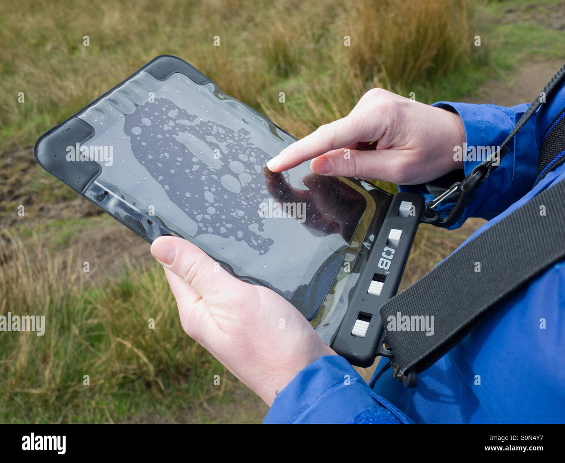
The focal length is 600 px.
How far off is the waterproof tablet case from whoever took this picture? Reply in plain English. 44.1 centimeters, roughly.
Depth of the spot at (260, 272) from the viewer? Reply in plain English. 42.2 centimeters or so.
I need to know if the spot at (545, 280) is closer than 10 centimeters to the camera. no
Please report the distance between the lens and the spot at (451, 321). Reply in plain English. Its depth is about 35.1 centimeters.
